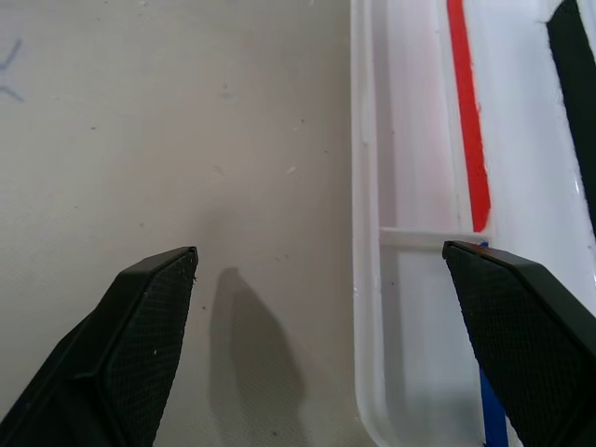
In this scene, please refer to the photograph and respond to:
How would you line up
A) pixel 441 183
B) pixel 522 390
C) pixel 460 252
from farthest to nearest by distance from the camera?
pixel 441 183, pixel 460 252, pixel 522 390

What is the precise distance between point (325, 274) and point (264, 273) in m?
0.02

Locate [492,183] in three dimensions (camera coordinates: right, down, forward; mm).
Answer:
(63, -12, 116)

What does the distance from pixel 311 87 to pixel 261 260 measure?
69 mm

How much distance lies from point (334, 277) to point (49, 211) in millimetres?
95

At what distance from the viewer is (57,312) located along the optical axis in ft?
0.36

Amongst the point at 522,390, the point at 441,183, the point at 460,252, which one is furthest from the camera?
the point at 441,183

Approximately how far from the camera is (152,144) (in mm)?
129

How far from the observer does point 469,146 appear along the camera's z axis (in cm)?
12.7

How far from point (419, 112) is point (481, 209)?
46mm

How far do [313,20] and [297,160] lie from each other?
65 millimetres

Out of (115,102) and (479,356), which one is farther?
(115,102)

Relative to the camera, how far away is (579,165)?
123 millimetres

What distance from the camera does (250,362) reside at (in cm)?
10.5

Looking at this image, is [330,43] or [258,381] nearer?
[258,381]

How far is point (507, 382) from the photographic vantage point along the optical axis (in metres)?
0.07

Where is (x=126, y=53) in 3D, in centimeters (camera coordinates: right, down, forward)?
(-6.5, -6.6, 14.1)

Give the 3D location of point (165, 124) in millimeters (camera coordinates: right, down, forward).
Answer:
(-46, -35, 131)

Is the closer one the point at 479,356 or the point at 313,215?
the point at 479,356

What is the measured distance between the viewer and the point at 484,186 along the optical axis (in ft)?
0.38

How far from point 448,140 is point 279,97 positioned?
6.4 cm

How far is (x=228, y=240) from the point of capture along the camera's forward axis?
117 millimetres

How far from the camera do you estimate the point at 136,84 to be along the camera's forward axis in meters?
0.14
